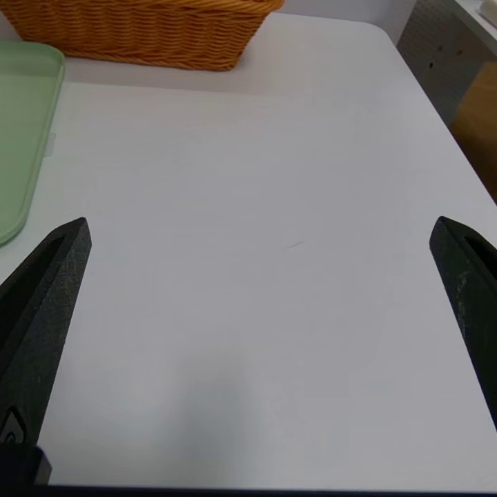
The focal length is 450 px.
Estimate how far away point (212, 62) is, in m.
0.471
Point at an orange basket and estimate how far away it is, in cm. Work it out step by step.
Location: (175, 33)
Edges: (19, 35), (253, 35)
Span in pixels = 253 - 19 = 234 px
Real span ≈ 23.3 cm
Distance from the camera = focal length × real span / span in pixels = 450 × 23.3 / 234 = 44.8 cm
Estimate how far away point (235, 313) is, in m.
0.296
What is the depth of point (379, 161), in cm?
41.7
